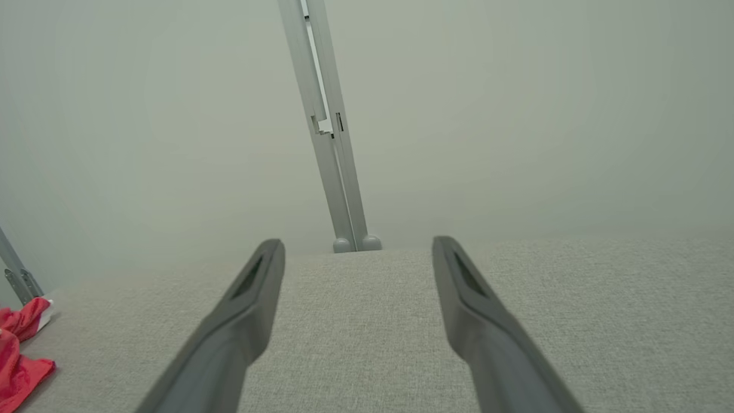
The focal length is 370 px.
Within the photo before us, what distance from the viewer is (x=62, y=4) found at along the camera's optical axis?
0.700 m

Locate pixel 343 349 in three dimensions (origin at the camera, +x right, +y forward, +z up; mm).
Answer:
(-20, 308, -120)

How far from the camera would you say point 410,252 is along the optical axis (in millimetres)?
474

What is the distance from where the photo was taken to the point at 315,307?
0.372 meters

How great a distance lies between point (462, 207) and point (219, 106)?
1.710 ft

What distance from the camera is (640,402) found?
0.229m

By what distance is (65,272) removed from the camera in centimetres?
99.9

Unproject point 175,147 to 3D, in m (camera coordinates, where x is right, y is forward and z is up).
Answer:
(-0.413, 0.786, 0.129)

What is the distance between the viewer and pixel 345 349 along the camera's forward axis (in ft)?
1.010

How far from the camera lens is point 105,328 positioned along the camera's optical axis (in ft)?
1.310

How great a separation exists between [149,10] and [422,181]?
24.10 inches

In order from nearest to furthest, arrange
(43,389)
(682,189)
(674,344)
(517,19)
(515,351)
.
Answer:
(515,351) → (674,344) → (43,389) → (517,19) → (682,189)

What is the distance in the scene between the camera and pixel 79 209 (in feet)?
2.946

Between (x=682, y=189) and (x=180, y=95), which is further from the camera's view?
(x=180, y=95)

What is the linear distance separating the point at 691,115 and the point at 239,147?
79.5 cm

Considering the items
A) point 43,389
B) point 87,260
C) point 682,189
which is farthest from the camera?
point 87,260

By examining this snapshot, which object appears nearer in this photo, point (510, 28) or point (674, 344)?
point (674, 344)

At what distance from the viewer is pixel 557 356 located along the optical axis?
27.0cm

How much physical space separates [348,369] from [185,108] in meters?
0.672

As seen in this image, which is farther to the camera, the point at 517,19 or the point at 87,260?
the point at 87,260

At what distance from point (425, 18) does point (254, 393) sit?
1.942ft

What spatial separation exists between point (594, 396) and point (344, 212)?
0.595 meters

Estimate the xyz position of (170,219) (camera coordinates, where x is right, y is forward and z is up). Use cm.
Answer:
(-47.1, 86.5, -3.2)
